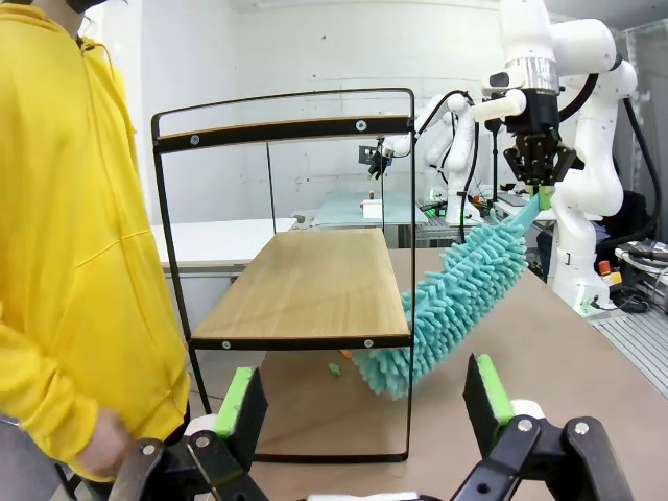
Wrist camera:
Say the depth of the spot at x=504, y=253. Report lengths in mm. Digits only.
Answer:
427
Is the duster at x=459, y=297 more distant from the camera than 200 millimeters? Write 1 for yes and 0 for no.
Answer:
1
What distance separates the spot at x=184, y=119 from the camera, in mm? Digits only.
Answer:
2090
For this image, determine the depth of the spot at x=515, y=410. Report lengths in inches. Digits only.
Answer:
4.2
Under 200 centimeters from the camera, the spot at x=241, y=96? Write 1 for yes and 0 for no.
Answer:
0
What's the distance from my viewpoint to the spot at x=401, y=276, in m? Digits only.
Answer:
0.895
